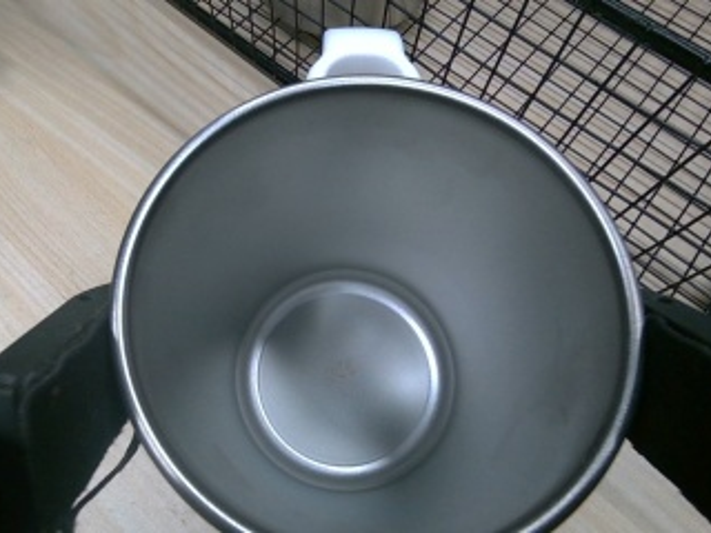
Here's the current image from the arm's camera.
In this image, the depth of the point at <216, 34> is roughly 0.230 meters.
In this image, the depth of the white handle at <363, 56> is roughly 0.100 meters.
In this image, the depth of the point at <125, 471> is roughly 0.157 meters.
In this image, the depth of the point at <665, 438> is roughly 0.076 meters.
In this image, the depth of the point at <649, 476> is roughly 0.171 meters.
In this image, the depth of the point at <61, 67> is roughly 0.217 meters.
